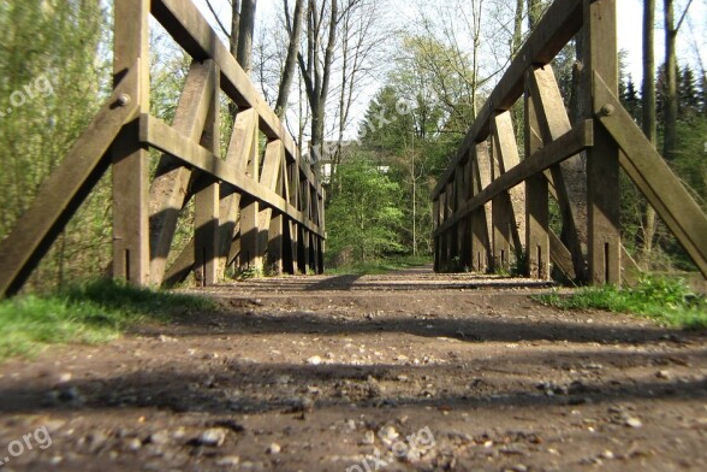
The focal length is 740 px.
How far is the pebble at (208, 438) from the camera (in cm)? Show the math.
Edge pixels: (191, 439), (224, 441)
Actual size ~ 8.5 cm
Apparent size = sqrt((224 - 191)**2 + (441 - 439)**2) = 33 px
Depth = focal length * actual size / apparent size = 740 * 8.5 / 33 = 190.6 cm
